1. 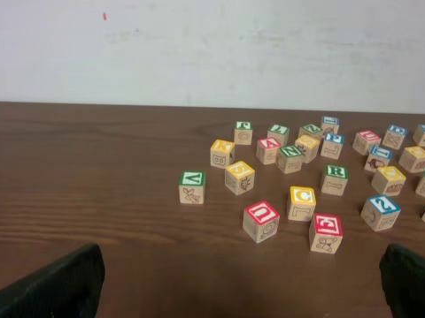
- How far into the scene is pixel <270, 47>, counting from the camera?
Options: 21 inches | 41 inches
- 21 inches
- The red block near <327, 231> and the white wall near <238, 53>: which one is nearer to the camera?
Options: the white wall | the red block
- the red block
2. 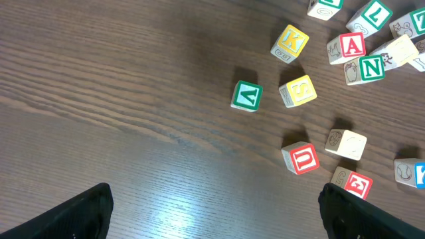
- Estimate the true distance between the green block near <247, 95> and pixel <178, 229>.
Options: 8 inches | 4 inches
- 8 inches
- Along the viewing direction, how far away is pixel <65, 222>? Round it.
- 3 inches.
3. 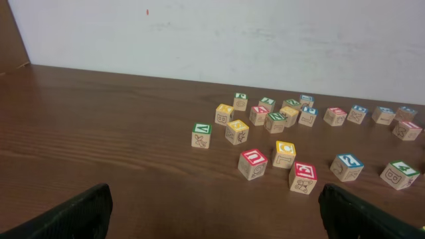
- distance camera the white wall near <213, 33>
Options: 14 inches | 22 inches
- 22 inches
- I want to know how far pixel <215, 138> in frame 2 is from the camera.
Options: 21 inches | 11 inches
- 11 inches
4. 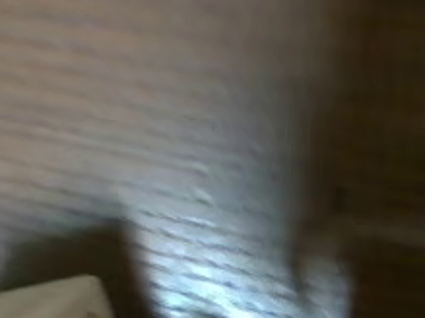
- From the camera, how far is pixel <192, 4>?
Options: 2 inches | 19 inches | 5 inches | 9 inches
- 5 inches
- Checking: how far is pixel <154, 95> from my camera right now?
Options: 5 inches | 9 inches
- 5 inches
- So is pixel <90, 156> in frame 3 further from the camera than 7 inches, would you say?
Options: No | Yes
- Yes
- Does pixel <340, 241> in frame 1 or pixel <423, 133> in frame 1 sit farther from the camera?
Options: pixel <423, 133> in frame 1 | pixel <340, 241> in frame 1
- pixel <423, 133> in frame 1
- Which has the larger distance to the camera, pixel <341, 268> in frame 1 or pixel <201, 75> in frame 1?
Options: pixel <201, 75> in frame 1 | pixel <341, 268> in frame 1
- pixel <201, 75> in frame 1
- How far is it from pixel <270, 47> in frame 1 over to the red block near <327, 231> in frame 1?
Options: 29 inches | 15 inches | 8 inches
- 15 inches
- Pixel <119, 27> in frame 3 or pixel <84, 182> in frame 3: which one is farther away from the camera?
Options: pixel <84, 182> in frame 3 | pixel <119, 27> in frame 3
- pixel <119, 27> in frame 3
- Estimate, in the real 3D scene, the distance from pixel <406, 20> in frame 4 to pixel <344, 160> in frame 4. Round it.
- 1 inch.
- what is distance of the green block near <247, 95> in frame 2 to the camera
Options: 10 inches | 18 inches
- 10 inches
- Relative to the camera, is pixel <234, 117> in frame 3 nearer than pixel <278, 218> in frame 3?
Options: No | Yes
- No
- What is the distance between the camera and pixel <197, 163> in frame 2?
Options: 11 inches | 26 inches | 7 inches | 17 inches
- 11 inches
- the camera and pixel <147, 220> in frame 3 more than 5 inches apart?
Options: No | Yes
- Yes
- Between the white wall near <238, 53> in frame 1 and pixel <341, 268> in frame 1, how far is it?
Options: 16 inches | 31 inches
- 16 inches
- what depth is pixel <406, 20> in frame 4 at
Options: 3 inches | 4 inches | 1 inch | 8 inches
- 4 inches
